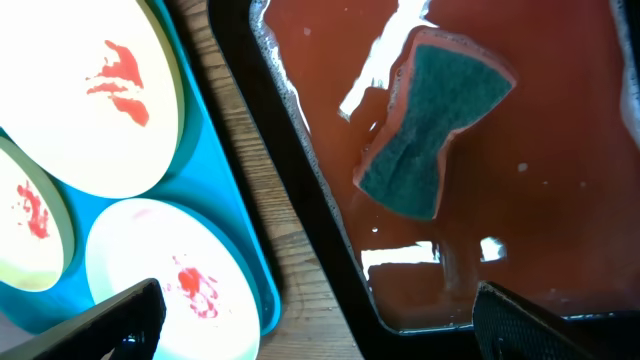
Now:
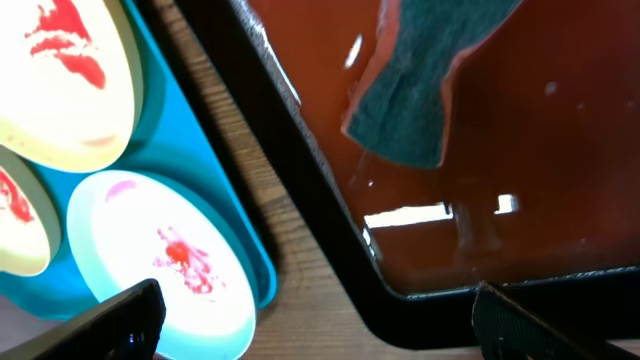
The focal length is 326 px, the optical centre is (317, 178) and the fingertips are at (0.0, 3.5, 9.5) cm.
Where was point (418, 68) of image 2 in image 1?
[421, 142]
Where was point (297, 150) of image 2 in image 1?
[313, 195]
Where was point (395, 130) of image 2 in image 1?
[399, 188]
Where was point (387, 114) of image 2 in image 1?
[394, 175]
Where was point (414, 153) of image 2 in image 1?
[413, 207]
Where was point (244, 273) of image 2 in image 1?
[253, 299]
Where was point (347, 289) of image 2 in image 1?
[346, 316]
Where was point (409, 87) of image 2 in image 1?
[413, 156]
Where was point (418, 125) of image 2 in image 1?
[418, 186]
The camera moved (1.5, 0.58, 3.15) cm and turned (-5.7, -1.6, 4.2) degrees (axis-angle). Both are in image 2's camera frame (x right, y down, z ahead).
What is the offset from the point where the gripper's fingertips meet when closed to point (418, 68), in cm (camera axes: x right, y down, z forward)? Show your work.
Same point in image 1: (421, 142)
Lens distortion: small
With the camera's turn undone = (421, 142) rotated by (5.7, 1.6, -4.2) degrees = (429, 100)
Disparity in y = 100 - 68 = 32 px
Pixels from centre = 100 - 178 = -78 px
Depth = (focal length * move down - pixels from centre * move ahead) / disparity = (326 * 0.58 - (-78) * 3.15) / 32 = (189.08 - (-245.7)) / 32 = 434.78 / 32 = 13.6 cm
Right of the camera = (x - centre x) * depth / focal length = (418 - 317) * 13.6 / 326 = 4.2 cm
Down from the camera = (y - centre y) * depth / focal length = (68 - 178) * 13.6 / 326 = -4.6 cm
Offset = (right, down, depth) - fingertips = (4.2, -4.6, 13.6) - (0.0, 3.5, 9.5) = (4.2, -8.1, 4.1) cm
If I closed now, would that point be between the fingertips? no
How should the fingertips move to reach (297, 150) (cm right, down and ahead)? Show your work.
Same point in image 1: (313, 195)
Lens distortion: small
With the camera's turn undone = (313, 195) rotated by (5.7, 1.6, -4.2) degrees = (322, 162)
Disparity in x = 322 - 297 = 25 px
Pixels from centre = 322 - 317 = 5 px
Depth = (focal length * move right - pixels from centre * move ahead) / disparity = (326 * 1.5 - 5 * 3.15) / 25 = (489 - 15.75) / 25 = 473.25 / 25 = 18.9 cm
Right of the camera = (x - centre x) * depth / focal length = (297 - 317) * 18.9 / 326 = -1.2 cm
Down from the camera = (y - centre y) * depth / focal length = (150 - 178) * 18.9 / 326 = -1.6 cm
Offset = (right, down, depth) - fingertips = (-1.2, -1.6, 18.9) - (0.0, 3.5, 9.5) = (-1.2, -5.1, 9.4) cm
If I closed now, would that point be between the fingertips? no
